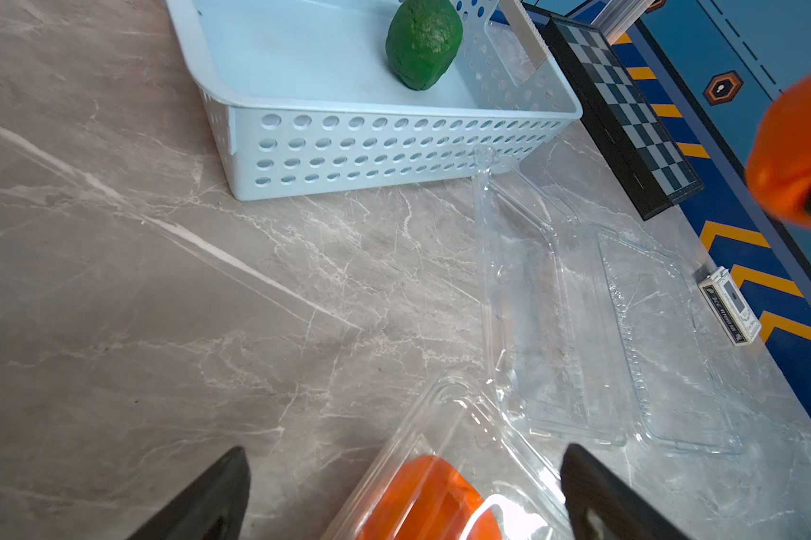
How far forward along the gripper's axis does the green fruit sit relative to the gripper's fingertips? Reply in plain English.
Answer: 289 millimeters.
How far forward along the gripper's axis does the lid seen at (x=454, y=503) sit relative to the gripper's fingertips? Reply in plain English.
Answer: 24 millimeters.
How far does the lid seen at (x=454, y=503) sit to either side of the jaws? Reply in plain English.
Answer: 20 millimeters to the right or so.
Which way, up or down in the wrist camera picture, should the jaws move so they point straight at the green fruit? Reply in plain English.
Answer: In the picture, up.
